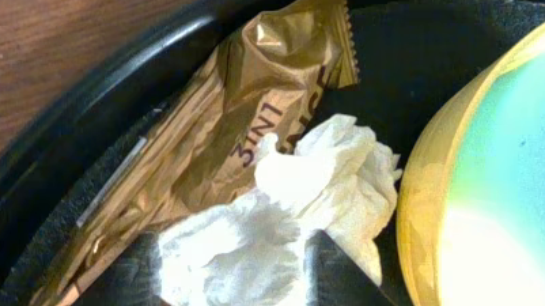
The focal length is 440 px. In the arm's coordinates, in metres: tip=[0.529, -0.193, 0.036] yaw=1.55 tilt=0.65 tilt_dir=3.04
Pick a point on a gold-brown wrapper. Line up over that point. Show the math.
Gold-brown wrapper: pixel (284, 57)
Where the gripper would land: (230, 248)
Offset right in the picture ≈ 0.013 m
Offset up in the picture ≈ 0.047 m
Picture right, in the arm's axes = (cos(yaw), sin(yaw)) = (cos(1.55), sin(1.55)) = (0.021, 1.000)
Picture up, in the arm's axes = (-sin(yaw), cos(yaw)) = (-1.000, 0.021)
Move = offset right × picture right + offset up × picture up = 0.013 × (0.021, 1.000) + 0.047 × (-1.000, 0.021) = (-0.047, 0.014) m
Target = tip + move = (0.529, -0.193) + (-0.047, 0.014) = (0.482, -0.179) m
Distance to move = √((-0.047)² + 0.014²) = 0.049 m
Already lined up (within 0.02 m)? 0.049 ≥ 0.02, so no
